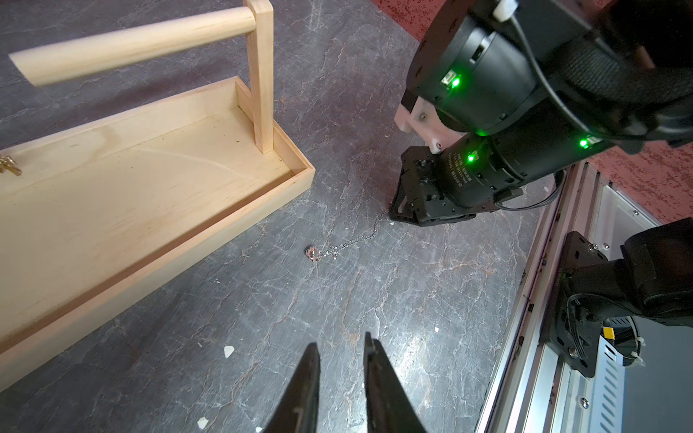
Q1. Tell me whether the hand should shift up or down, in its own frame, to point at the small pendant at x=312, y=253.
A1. Down.

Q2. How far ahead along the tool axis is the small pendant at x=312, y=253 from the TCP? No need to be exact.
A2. Approximately 16 cm.

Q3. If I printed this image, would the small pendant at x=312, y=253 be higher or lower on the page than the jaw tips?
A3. Higher.

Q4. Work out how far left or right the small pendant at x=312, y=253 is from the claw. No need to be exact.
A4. 3 cm left.

